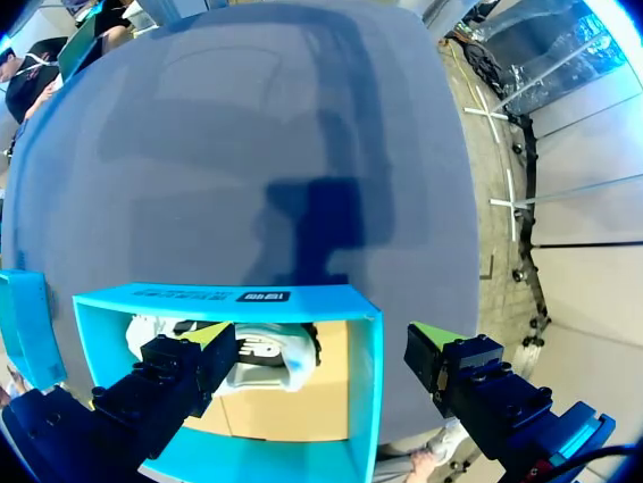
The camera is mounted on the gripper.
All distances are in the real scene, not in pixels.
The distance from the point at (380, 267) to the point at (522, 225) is 1532 mm.
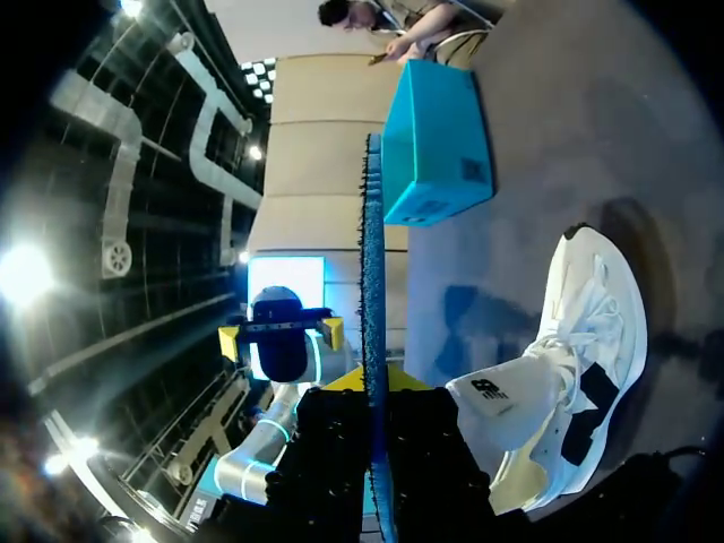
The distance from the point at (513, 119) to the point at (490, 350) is 383 mm.
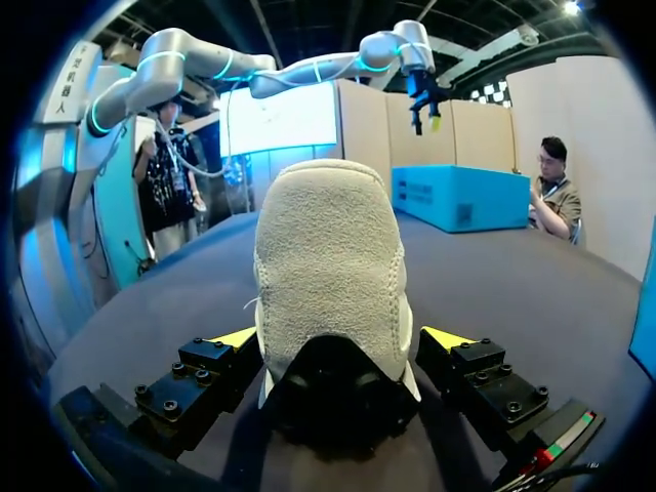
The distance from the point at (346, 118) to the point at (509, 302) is 2000 mm.
